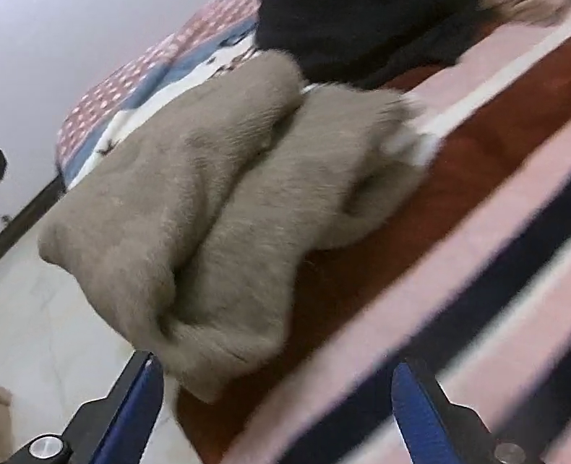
The depth of the surface at <293, 172> is 0.25 meters.
From where the picture was taken, the surface at <24, 191> is about 1.91 meters away.
The actual distance between the surface at <24, 191> and the surface at <328, 148> is close to 2.11 meters.
The z-distance from the camera to the surface at <376, 124> is 0.26 meters.
The camera's distance to the surface at <80, 353> comes out to 1.20 meters.
When the surface at <328, 148> and the surface at <569, 384> are compared by camera distance, the farther is the surface at <328, 148>.
The camera is separated from the surface at <426, 284> by 0.24 meters.
